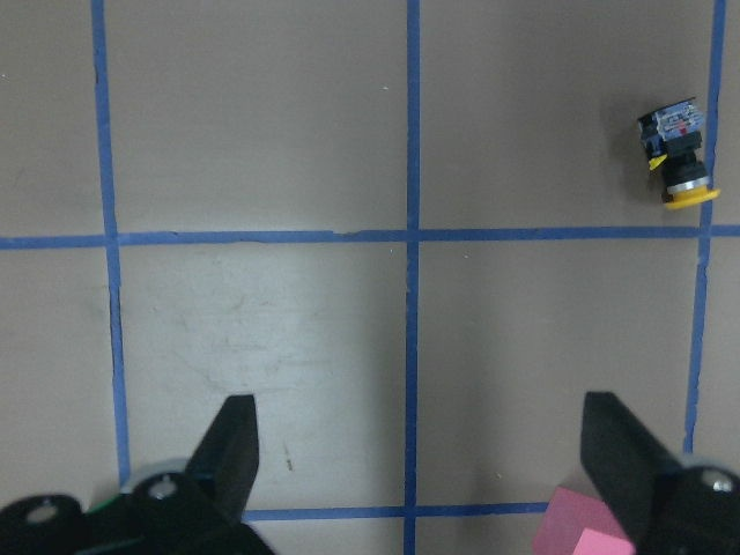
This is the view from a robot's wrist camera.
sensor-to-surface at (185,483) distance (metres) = 0.104
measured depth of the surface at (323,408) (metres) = 0.452
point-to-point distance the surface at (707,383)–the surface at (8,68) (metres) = 0.616
